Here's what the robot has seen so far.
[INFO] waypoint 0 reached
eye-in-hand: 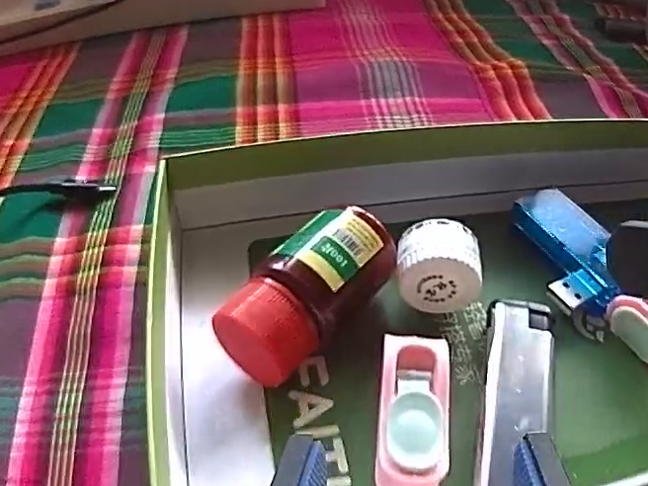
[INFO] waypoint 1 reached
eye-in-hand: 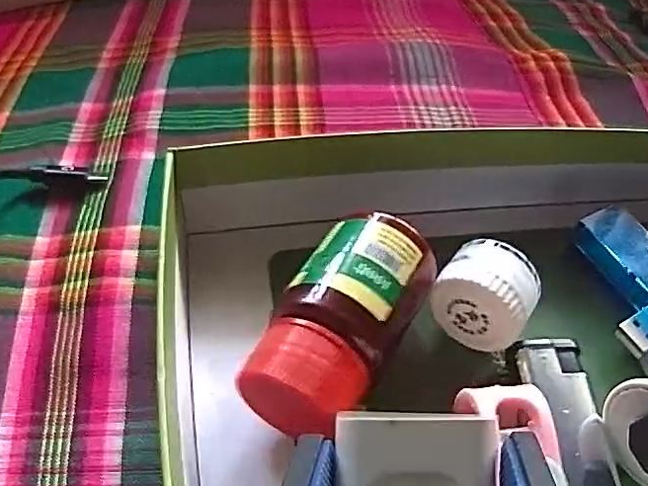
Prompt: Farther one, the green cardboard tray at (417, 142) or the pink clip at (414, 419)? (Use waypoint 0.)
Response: I think the green cardboard tray.

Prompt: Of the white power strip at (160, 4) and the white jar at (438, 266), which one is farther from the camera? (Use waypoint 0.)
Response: The white power strip.

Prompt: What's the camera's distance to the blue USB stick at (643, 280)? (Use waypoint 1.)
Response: Maybe 0.182 meters.

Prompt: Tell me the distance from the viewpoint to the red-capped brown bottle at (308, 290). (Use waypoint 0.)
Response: It's 0.169 meters away.

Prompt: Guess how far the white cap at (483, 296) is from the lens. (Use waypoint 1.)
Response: Estimated at 0.157 meters.

